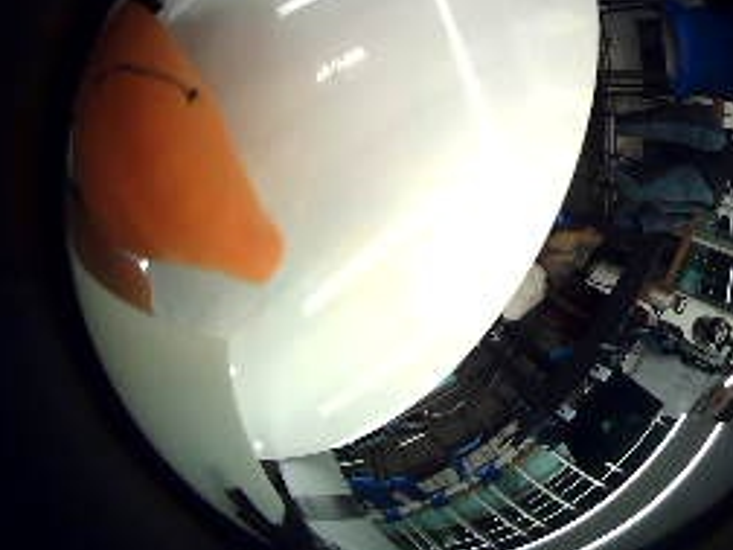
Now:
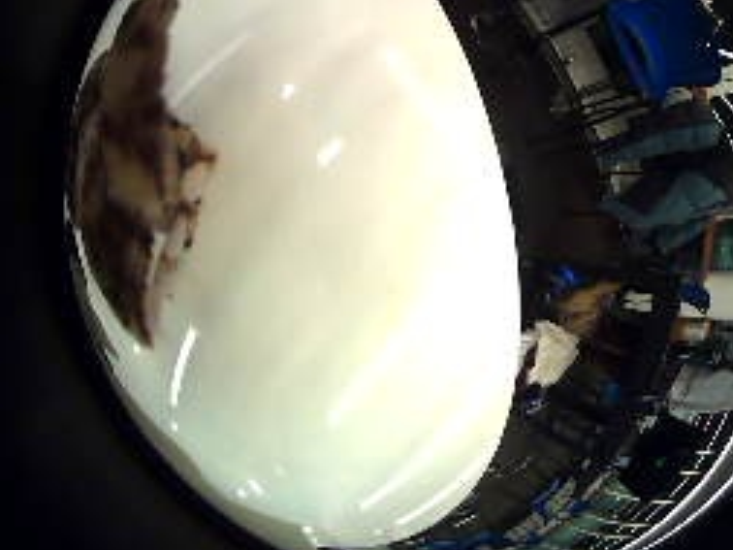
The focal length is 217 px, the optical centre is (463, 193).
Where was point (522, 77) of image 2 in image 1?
hidden
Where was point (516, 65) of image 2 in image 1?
hidden
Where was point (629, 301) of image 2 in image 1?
[595, 274]
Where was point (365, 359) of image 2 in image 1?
[538, 23]
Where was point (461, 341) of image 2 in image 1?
[574, 69]
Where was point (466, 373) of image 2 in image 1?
[570, 99]
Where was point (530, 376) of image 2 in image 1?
hidden
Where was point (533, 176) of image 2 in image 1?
hidden
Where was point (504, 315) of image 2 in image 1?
[591, 81]
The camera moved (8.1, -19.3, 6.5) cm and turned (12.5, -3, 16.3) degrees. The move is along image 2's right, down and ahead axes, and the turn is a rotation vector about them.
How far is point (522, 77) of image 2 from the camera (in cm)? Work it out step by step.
Match in image 1: hidden, so can't triangulate
Depth by eye ≈ 132.7 cm
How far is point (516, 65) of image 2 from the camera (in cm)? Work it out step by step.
Match in image 1: hidden, so can't triangulate
Depth by eye ≈ 130.8 cm
